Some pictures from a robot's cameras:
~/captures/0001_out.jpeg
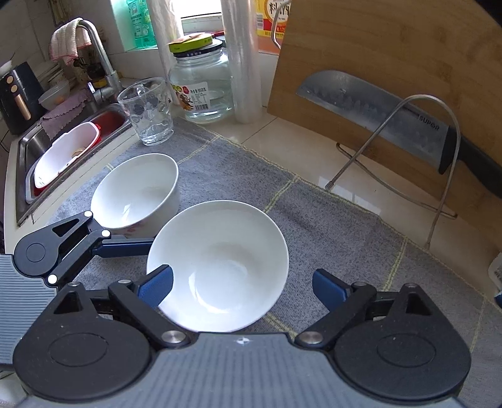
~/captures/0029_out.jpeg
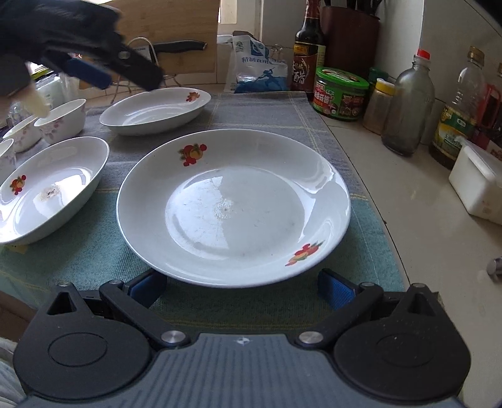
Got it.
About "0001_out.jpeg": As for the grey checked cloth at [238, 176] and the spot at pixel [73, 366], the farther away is the grey checked cloth at [238, 176].
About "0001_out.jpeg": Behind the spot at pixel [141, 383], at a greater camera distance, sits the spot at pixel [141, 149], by 31.7 cm.
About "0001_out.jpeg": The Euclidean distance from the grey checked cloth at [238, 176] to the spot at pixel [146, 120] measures 17.6 cm.
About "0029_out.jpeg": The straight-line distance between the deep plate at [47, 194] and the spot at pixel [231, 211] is 22.3 cm.
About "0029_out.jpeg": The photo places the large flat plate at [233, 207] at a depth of 19.2 cm.
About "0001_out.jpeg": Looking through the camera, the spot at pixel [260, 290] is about 17.6 cm away.
